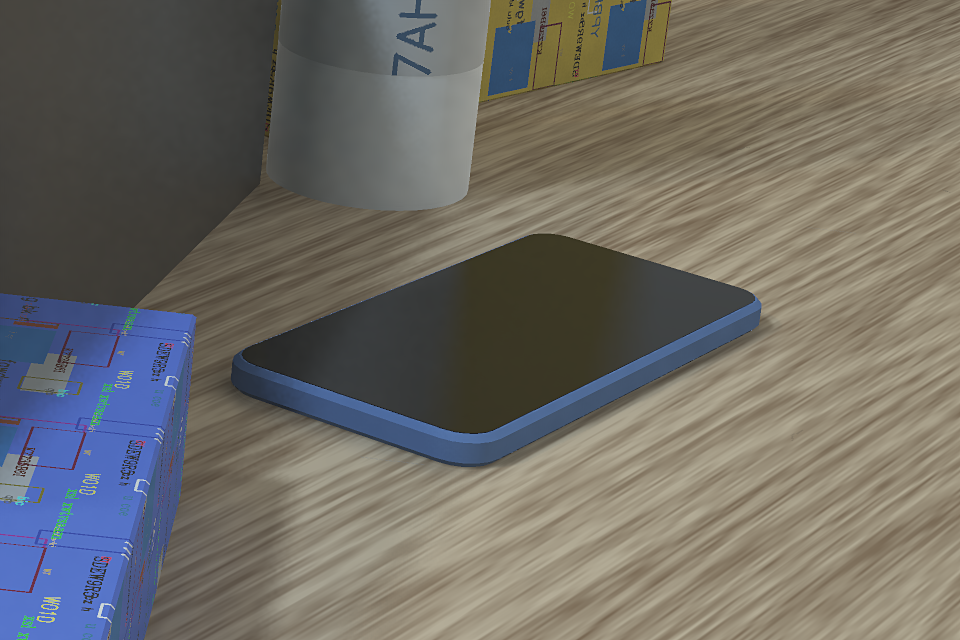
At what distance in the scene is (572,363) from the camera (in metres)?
0.745

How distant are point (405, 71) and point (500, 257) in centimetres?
7.2

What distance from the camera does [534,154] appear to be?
3.096ft

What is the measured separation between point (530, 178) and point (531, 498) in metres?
0.250

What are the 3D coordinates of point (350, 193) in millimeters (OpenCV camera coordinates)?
(-37, -36, 870)

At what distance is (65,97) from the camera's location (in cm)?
68.3

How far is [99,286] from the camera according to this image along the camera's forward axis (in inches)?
29.01

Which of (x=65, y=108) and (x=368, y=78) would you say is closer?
(x=65, y=108)

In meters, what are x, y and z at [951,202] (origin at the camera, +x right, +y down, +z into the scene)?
(0.147, -0.037, 0.947)

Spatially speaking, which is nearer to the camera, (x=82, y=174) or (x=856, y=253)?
(x=82, y=174)

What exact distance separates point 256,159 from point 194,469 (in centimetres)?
21.2

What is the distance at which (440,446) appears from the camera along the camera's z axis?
0.694 m

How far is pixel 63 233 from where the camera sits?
70.0 cm

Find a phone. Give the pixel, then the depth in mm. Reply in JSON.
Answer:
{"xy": [496, 348], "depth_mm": 749}

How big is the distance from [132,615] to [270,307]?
0.239 m

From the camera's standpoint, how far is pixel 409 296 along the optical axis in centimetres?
77.8

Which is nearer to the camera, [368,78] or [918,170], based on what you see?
[368,78]

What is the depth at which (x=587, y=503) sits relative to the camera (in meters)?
0.684
